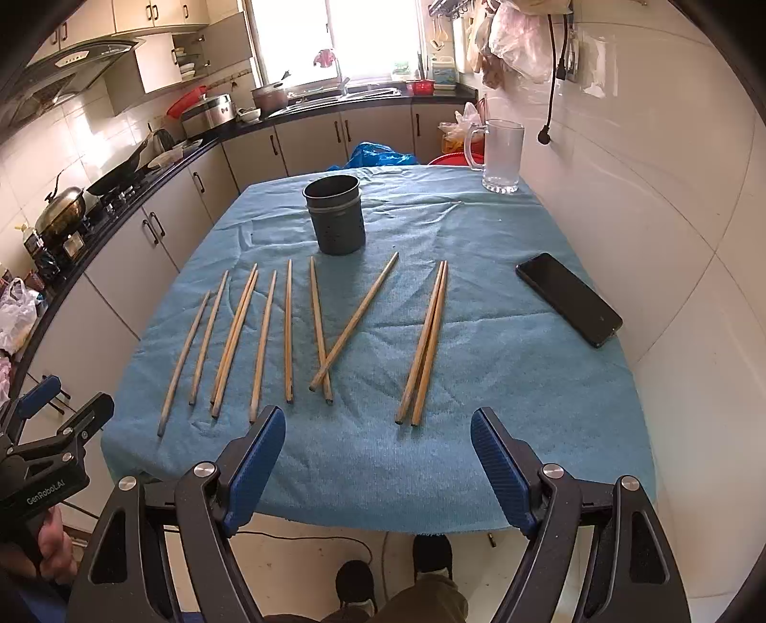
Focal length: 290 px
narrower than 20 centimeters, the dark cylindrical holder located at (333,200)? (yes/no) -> yes
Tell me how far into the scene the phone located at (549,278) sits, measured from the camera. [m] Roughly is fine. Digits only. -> 0.35
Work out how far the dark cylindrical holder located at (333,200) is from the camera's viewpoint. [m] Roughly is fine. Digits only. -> 0.36
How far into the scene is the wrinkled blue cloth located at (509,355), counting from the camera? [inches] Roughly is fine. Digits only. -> 12
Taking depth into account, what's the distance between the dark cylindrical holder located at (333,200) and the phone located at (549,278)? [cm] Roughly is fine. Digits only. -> 31
